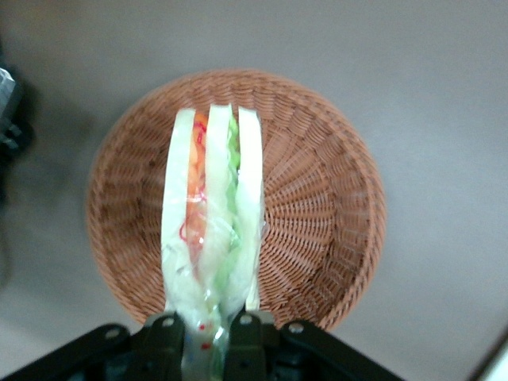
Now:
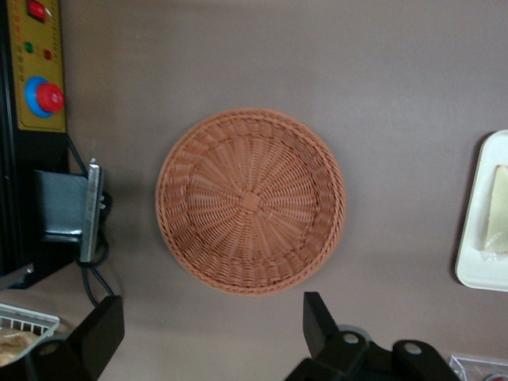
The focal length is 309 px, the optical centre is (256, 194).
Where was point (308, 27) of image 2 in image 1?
out of view
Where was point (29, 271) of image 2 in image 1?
out of view
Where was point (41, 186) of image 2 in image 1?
out of view
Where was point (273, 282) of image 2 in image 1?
hidden
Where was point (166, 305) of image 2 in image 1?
[66, 312]
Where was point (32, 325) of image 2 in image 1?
out of view
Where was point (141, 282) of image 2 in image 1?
[40, 270]
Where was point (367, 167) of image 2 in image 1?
[414, 228]
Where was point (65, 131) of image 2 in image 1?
out of view
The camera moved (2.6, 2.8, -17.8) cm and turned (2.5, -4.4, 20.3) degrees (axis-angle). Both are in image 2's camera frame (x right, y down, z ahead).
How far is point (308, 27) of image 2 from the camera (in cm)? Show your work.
Match in image 1: out of view, so can't triangulate
Estimated depth ≈ 48.6 cm
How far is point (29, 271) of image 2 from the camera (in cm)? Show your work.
Match in image 1: out of view, so can't triangulate
Estimated depth ≈ 43.9 cm
